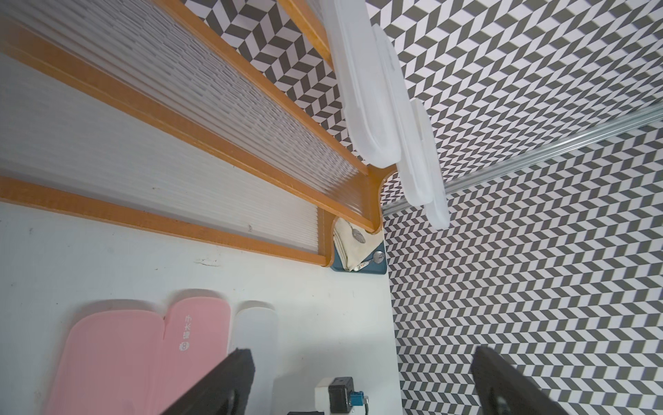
Say the depth of the spot at (425, 43). (Unit: centimeters) Format: JSON
Answer: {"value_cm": 40.5}
So how far away from us is the spot at (164, 220) in this picture, in centimeters? Format: JSON
Answer: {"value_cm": 30.5}
Please tell me the depth of the spot at (464, 71) as seen from the camera. (Unit: centimeters) Format: JSON
Answer: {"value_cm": 45.7}
Is the distance from the camera to the spot at (208, 280) smaller than the distance from the camera to the spot at (149, 16)? Format: JSON
Answer: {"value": false}
